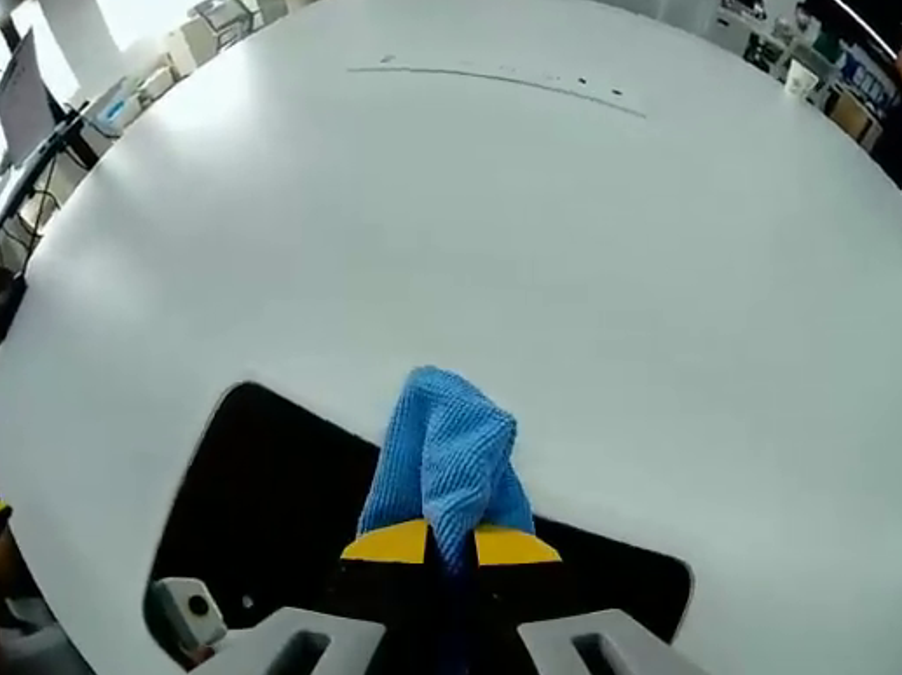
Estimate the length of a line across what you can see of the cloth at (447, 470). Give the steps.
True size: about 4.8 cm
Opposite edges: (382, 449), (525, 496)
Size in pixels = sqrt((525 - 382)^2 + (496 - 449)^2) = 151 px
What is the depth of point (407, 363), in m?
0.16
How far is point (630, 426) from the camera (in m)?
0.14
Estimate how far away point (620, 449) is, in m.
0.14
